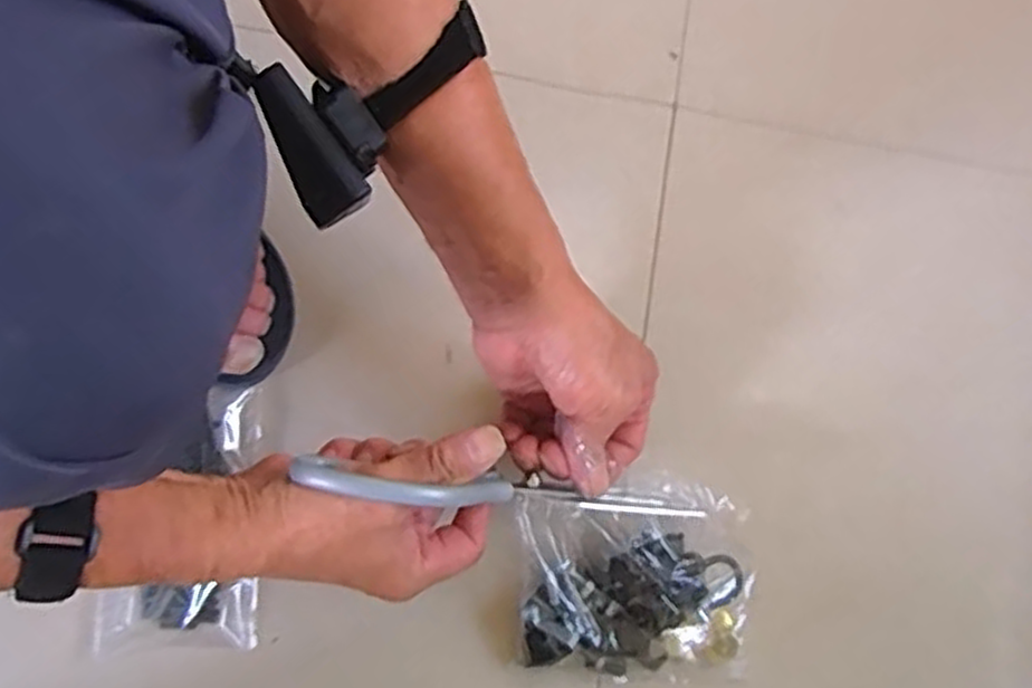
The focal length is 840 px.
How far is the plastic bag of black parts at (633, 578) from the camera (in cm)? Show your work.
Edge pixels: (527, 578), (752, 578)
Physical size: about 11.9 cm
Size in the image = 752 - 527 = 225 px
Depth = focal length * physical size / size in the image = 840 * 11.9 / 225 = 44.4 cm
